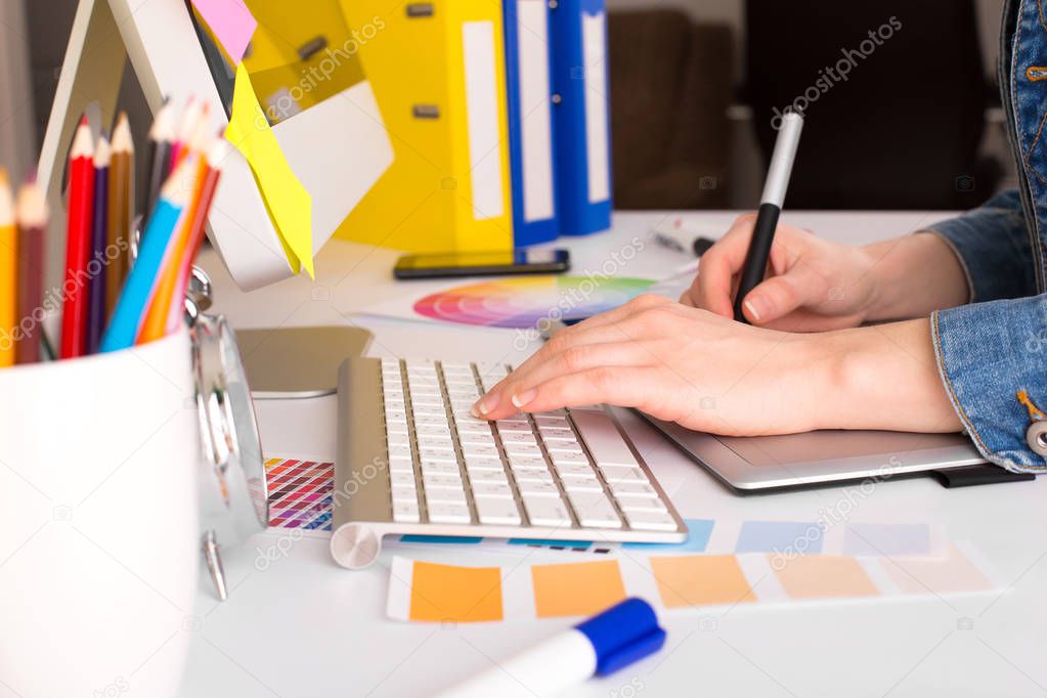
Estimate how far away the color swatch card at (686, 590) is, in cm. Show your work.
Edges: (385, 590), (987, 579)
Actual span across the line of sight: about 28.5 cm
Span in pixels = sqrt((987 - 385)^2 + (590 - 579)^2) = 602 px
Focal length: about 1020 px
Distance = focal length * actual span / span in pixels = 1020 * 28.5 / 602 = 48.3 cm
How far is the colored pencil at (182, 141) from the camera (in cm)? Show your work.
Edges: (193, 98), (169, 174)
Actual span across the line of sight: about 2.7 cm
Span in pixels = sqrt((193 - 169)^2 + (174 - 98)^2) = 80 px
Distance = focal length * actual span / span in pixels = 1020 * 2.7 / 80 = 34.4 cm
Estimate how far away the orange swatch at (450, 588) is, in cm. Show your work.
Edges: (410, 591), (502, 596)
Actual span across the line of sight: about 4.3 cm
Span in pixels = sqrt((502 - 410)^2 + (596 - 591)^2) = 92 px
Distance = focal length * actual span / span in pixels = 1020 * 4.3 / 92 = 47.7 cm
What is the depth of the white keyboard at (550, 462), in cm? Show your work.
Edges: (391, 500), (681, 520)
Actual span across the line of sight: about 16.4 cm
Span in pixels = sqrt((681 - 391)^2 + (520 - 500)^2) = 291 px
Distance = focal length * actual span / span in pixels = 1020 * 16.4 / 291 = 57.5 cm
